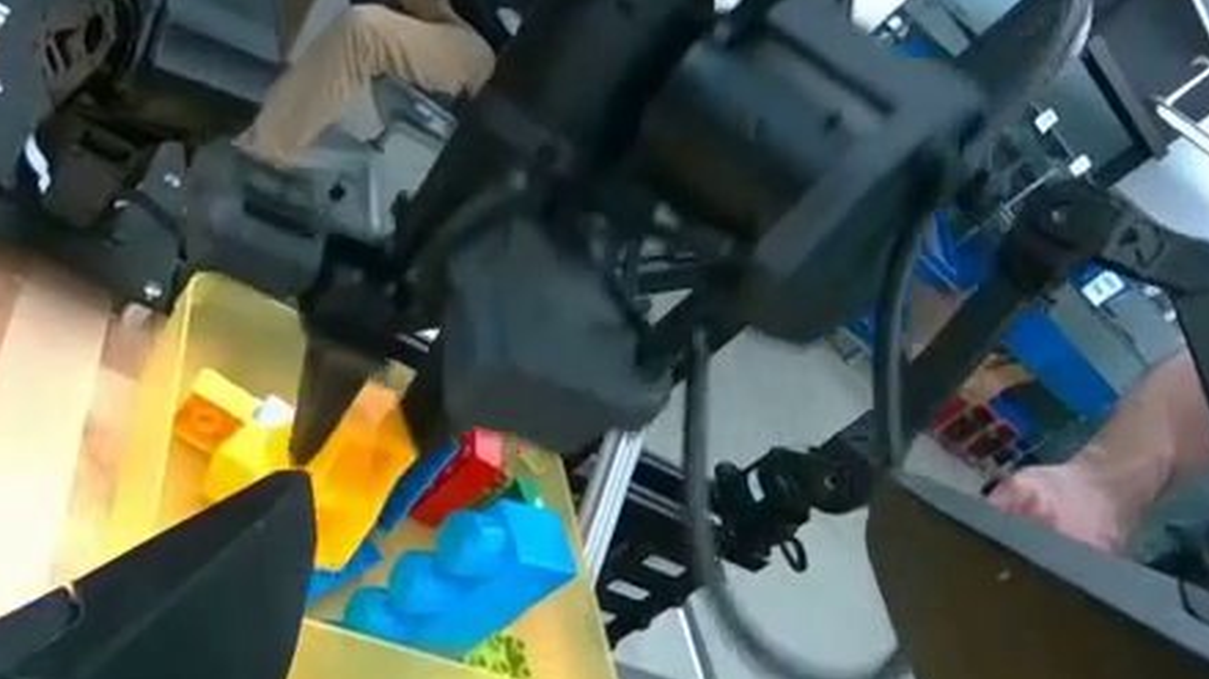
If you faced the camera, which of your ears, right or left, would be nearer to the yellow tray at (232, 331)?
A. left
B. right
=> B
Sorting detections by x ascending, would the yellow tray at (232, 331) come after or before an object sitting exactly at the image centre?
A. before
B. after
=> A
